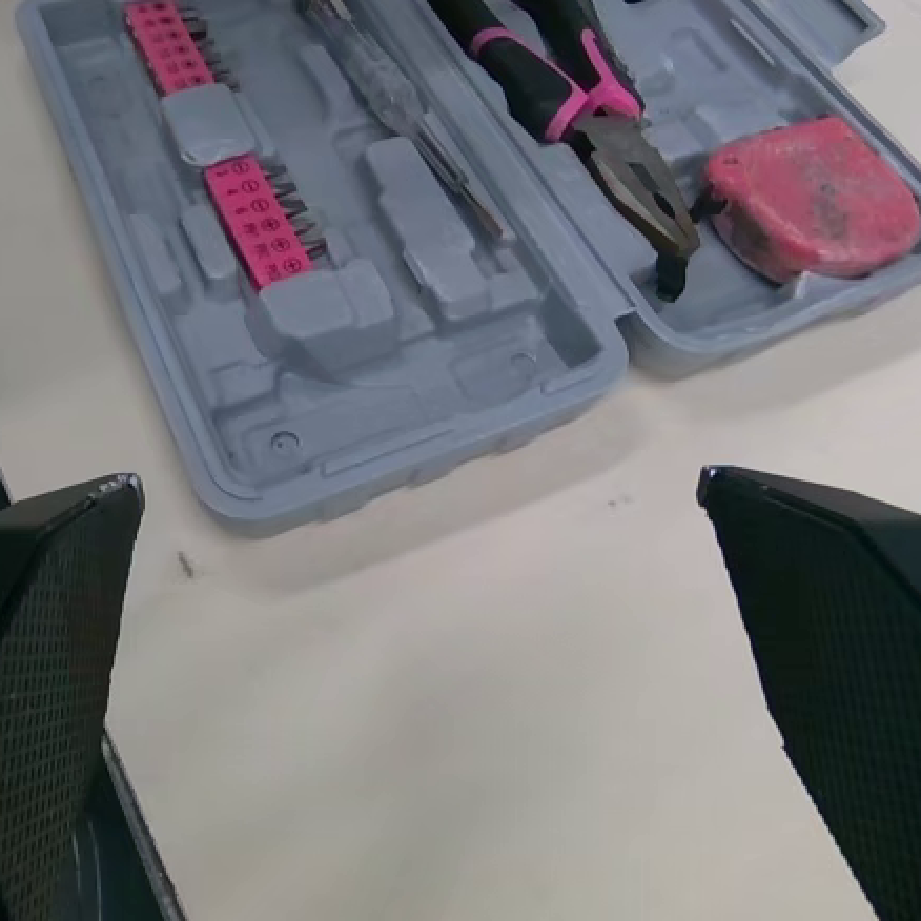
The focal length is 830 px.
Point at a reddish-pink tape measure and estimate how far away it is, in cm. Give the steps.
Pixel: (812, 198)
Endpoints: (716, 228), (905, 180)
Size in the image = √((905 − 716)² + (228 − 180)²) = 195 px
Actual size ≈ 6.3 cm
Depth = focal length × actual size / size in the image = 830 × 6.3 / 195 = 26.8 cm
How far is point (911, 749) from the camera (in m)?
0.066
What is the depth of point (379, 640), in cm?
19.7
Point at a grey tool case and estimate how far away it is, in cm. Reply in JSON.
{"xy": [318, 385], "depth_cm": 22.2}
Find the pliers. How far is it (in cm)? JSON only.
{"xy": [572, 93], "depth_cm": 26.5}
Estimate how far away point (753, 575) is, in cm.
9.2
